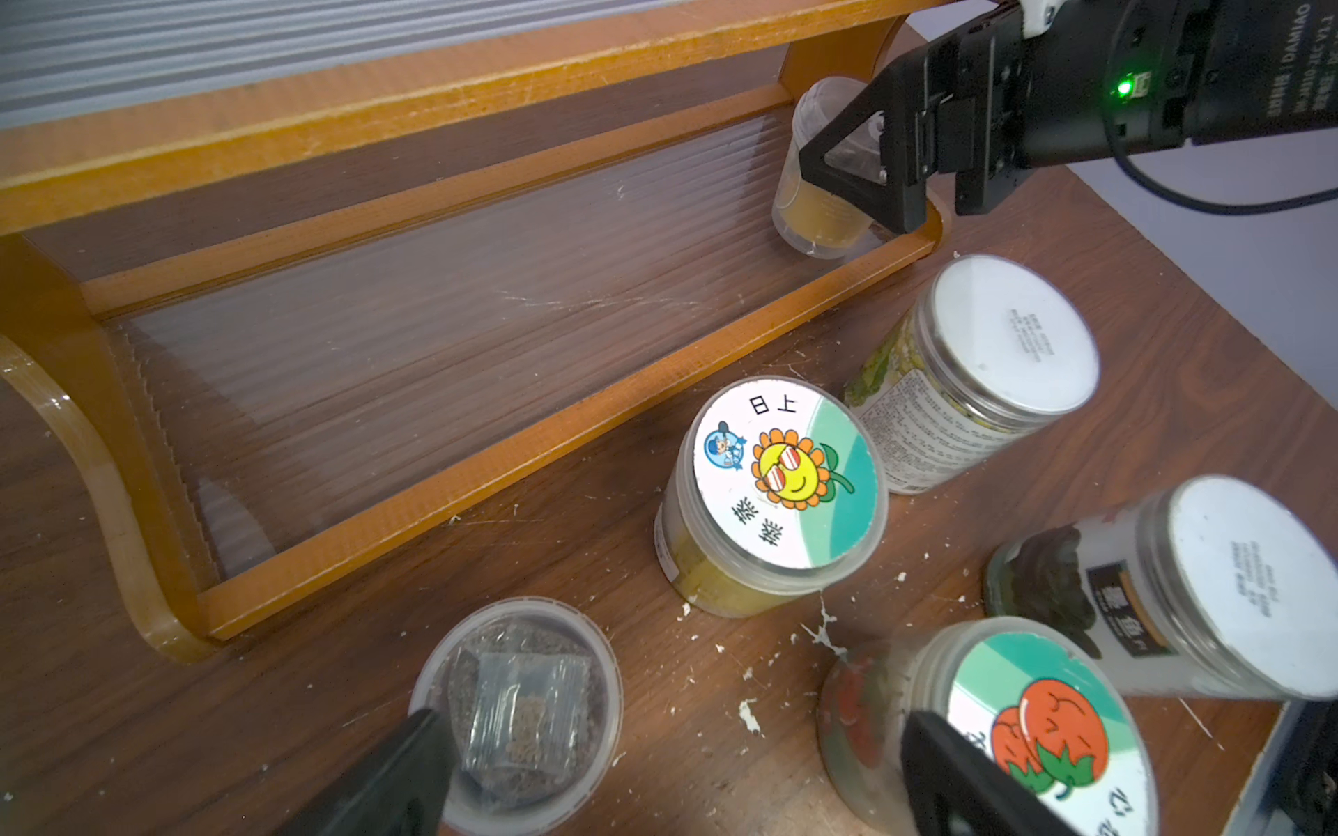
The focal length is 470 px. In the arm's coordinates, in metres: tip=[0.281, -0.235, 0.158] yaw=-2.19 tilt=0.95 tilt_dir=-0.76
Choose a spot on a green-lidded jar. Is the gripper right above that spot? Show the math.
Green-lidded jar: at (773, 512)
Spot straight below the gripper: (629, 714)
Gap right in the picture ≈ 0.051 m
Gap up in the picture ≈ 0.062 m
Picture right, in the arm's axes = (cos(yaw), sin(yaw)) = (cos(-2.19), sin(-2.19)) = (-0.580, -0.814)
Picture up, in the arm's axes = (-sin(yaw), cos(yaw)) = (0.814, -0.580)
Move = gap right * picture right + gap up * picture up = 0.051 * (-0.580, -0.814) + 0.062 * (0.814, -0.580) = (0.021, -0.077) m
Target = tip + move = (0.281, -0.235) + (0.021, -0.077) = (0.302, -0.312) m
Length of the move = sqrt(0.021^2 + (-0.077)^2) = 0.080 m
Lined up (within 0.02 m)? 0.080 >= 0.02, so no
